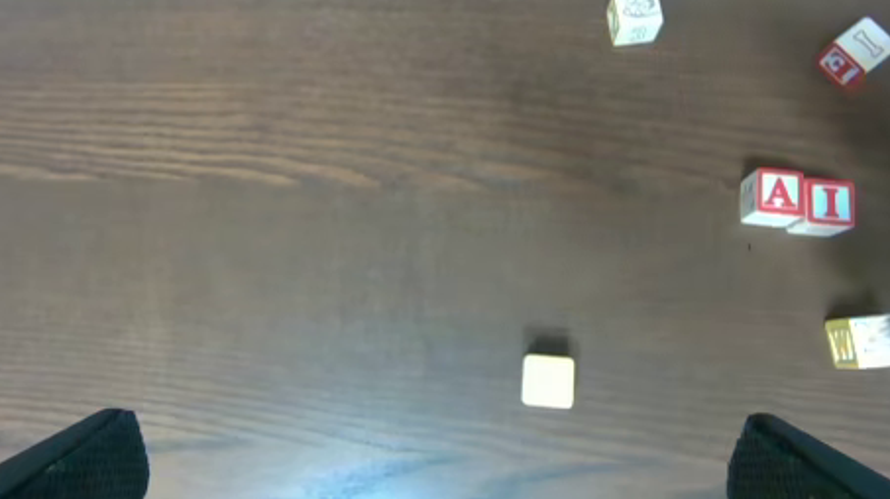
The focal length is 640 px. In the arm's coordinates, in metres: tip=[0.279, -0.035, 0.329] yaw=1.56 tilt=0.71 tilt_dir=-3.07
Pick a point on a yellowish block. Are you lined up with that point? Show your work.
Yellowish block: at (863, 342)
Going straight down, the gripper lands at: (462, 399)
Error right in the image ≈ 0.242 m
Error up in the image ≈ 0.035 m
Image right, in the arm's axes = (cos(yaw), sin(yaw)) = (cos(1.56), sin(1.56)) = (0.011, 1.000)
Image up, in the arm's axes = (-sin(yaw), cos(yaw)) = (-1.000, 0.011)
Move = error right × image right + error up × image up = 0.242 × (0.011, 1.000) + 0.035 × (-1.000, 0.011) = (-0.032, 0.242) m
Goal = tip + move = (0.279, -0.035) + (-0.032, 0.242) = (0.247, 0.207) m
Distance to move = √((-0.032)² + 0.242²) = 0.244 m
Lined up (within 0.02 m)? 0.244 ≥ 0.02, so no
